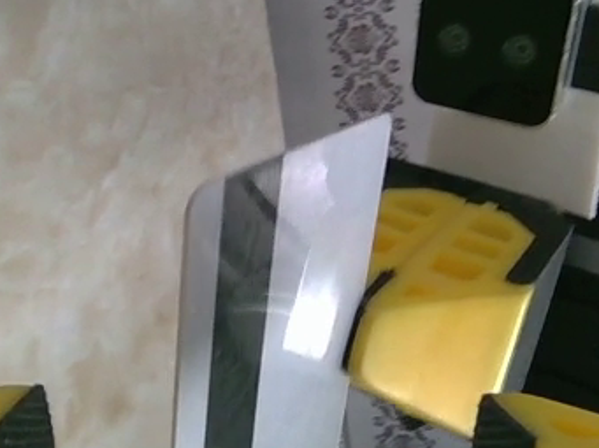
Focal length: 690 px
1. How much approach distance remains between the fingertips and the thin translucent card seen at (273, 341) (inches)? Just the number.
0.6
